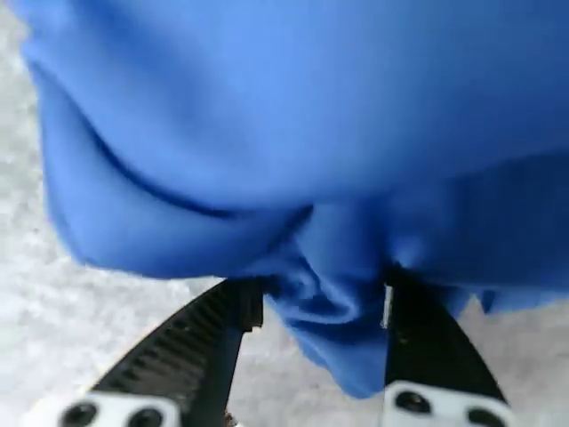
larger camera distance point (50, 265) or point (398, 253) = point (50, 265)
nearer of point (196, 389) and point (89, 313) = point (196, 389)
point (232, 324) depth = 10.7 centimetres
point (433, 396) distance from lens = 7.4 centimetres
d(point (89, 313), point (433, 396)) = 12.5 centimetres
